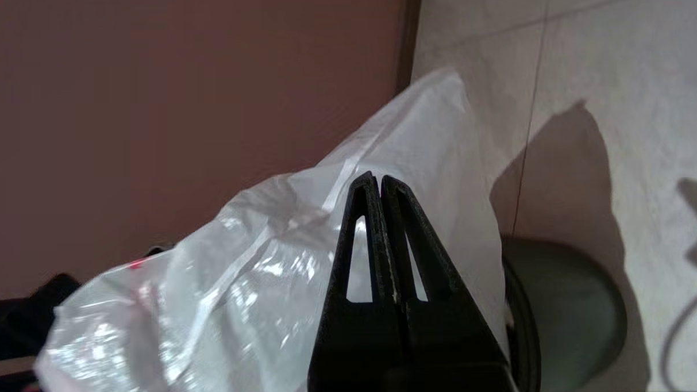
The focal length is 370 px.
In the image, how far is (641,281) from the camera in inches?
18.11

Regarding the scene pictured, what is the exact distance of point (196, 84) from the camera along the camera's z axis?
61.0 cm

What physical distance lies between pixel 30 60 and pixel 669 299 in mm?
861

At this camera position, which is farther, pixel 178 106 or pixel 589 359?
pixel 178 106

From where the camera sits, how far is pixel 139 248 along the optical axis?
60.1 cm

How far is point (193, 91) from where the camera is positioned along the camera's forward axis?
0.61 meters

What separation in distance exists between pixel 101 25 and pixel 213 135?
212 millimetres

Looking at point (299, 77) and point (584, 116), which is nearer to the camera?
point (584, 116)

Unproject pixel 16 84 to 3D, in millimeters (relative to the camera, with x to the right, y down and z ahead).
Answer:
(-436, -146, 491)

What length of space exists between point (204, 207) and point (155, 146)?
12.6 cm

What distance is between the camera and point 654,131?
44.8 centimetres

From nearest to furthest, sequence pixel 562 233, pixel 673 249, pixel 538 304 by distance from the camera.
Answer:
1. pixel 538 304
2. pixel 673 249
3. pixel 562 233

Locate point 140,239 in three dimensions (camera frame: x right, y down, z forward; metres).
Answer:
(-0.335, 0.071, 0.598)

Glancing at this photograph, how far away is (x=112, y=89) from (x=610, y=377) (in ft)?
2.64

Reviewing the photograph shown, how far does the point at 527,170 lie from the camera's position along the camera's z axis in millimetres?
613

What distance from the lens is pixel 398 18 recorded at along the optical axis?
80.8cm

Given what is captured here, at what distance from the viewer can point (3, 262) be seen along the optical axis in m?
0.51

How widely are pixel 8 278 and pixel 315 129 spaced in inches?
20.60

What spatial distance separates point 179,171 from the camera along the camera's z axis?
616 mm

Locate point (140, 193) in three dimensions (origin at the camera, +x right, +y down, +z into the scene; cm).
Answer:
(-32.9, -0.4, 58.9)

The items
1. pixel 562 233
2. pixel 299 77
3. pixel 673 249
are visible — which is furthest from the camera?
pixel 299 77

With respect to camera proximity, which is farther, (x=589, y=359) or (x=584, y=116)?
(x=584, y=116)

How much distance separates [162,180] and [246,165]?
13.9 centimetres
